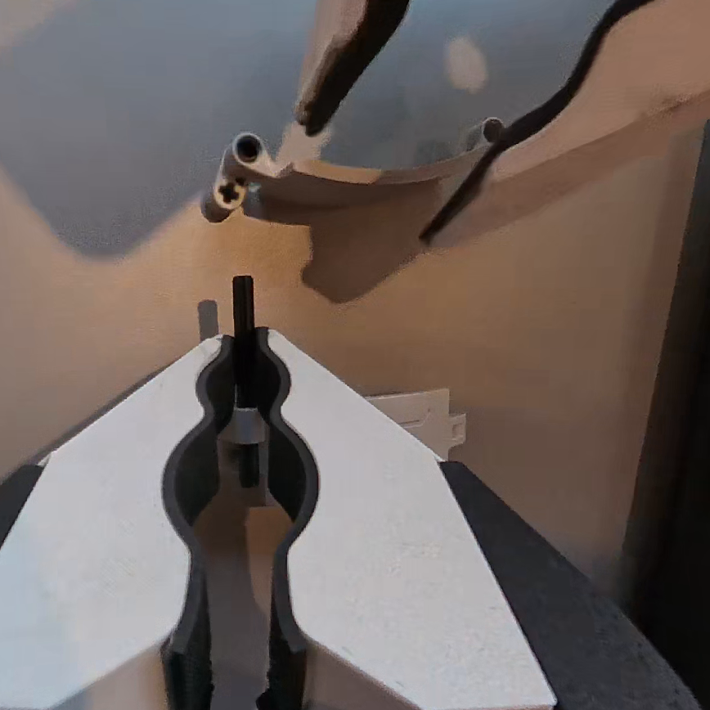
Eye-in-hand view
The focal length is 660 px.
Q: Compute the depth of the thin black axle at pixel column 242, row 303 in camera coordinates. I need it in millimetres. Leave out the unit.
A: 142
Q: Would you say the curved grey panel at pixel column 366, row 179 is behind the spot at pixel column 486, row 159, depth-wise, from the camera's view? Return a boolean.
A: true
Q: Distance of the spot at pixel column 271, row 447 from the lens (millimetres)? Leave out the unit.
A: 104
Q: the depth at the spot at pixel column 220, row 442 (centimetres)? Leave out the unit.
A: 15.8
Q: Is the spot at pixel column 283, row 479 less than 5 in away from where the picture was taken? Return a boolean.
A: true
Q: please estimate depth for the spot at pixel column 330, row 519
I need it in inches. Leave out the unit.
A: 3.3
